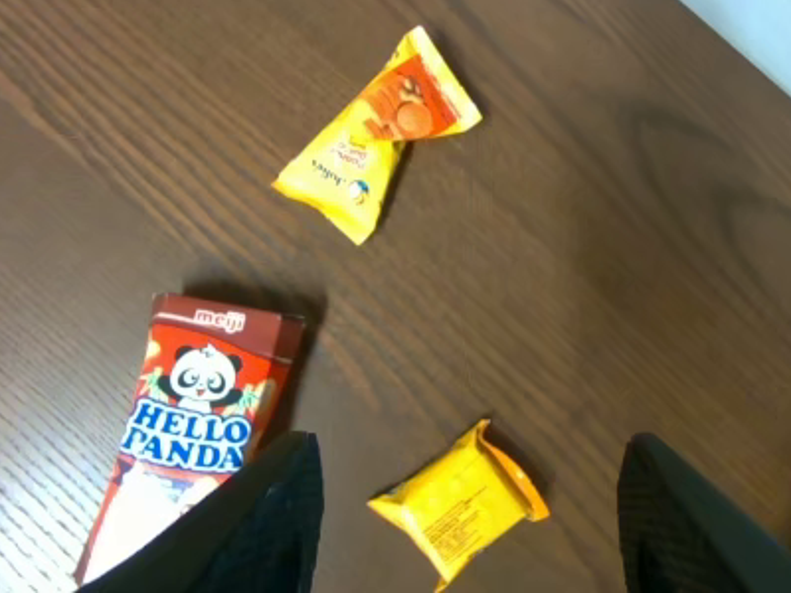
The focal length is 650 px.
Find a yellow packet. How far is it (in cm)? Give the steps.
Position in the image: (471, 495)
Edge pixels: (413, 542), (517, 466)
Apparent size = √((517 − 413)² + (542 − 466)²) = 129 px
Actual size ≈ 6.9 cm
Depth = focal length × actual size / apparent size = 650 × 6.9 / 129 = 34.8 cm
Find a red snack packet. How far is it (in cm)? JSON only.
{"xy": [220, 346], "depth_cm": 31.4}
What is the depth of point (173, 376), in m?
0.31
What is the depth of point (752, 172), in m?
0.45
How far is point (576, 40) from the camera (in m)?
0.44
